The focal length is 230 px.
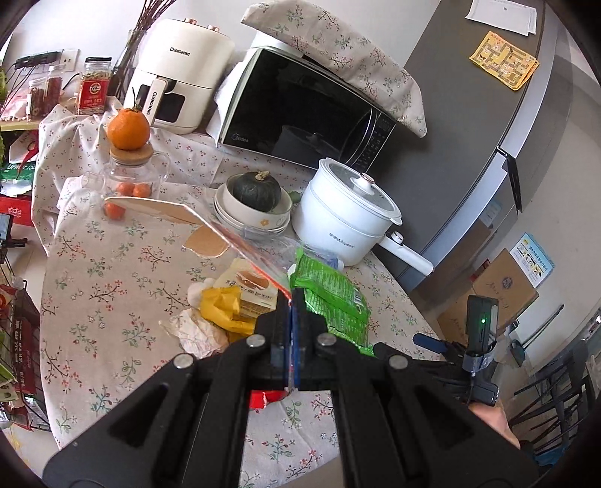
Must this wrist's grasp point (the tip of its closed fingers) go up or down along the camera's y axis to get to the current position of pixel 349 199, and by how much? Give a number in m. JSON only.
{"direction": "up", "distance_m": 0.108}

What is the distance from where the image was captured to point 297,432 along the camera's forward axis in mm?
221

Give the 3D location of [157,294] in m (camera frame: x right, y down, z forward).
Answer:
(-0.194, 0.085, 0.288)

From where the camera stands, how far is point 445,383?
14.8cm

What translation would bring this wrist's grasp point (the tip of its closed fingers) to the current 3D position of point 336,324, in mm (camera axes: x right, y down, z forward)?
(65, 89, 174)

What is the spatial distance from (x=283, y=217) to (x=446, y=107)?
0.698m

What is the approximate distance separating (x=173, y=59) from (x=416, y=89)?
64.0 centimetres

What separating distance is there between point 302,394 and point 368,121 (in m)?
0.648

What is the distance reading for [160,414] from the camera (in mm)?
41

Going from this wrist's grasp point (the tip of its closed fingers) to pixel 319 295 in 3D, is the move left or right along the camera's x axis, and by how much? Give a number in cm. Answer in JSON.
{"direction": "right", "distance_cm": 4.2}

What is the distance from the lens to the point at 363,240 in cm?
49.1

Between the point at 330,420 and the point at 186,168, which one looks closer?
the point at 330,420

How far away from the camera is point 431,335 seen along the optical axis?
0.491m

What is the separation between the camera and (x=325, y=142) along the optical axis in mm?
583

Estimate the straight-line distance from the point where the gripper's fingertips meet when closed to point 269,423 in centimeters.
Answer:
22.2

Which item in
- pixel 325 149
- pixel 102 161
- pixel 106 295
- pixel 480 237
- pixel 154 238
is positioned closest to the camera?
pixel 106 295

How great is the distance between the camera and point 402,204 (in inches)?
29.30

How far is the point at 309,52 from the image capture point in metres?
0.360

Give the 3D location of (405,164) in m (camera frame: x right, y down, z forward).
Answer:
(0.419, -0.263, 0.737)

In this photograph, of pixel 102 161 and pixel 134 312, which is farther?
pixel 102 161

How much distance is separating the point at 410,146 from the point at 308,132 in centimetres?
43.5

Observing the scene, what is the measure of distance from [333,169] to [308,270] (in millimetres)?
278

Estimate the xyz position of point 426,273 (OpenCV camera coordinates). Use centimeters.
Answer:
(39.0, 10.7, 57.6)

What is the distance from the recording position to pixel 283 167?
0.625m

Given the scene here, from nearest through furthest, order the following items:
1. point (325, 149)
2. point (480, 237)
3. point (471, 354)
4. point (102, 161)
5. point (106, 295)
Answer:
point (471, 354) → point (106, 295) → point (102, 161) → point (325, 149) → point (480, 237)

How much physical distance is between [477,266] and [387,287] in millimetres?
901

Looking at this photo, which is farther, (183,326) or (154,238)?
(154,238)
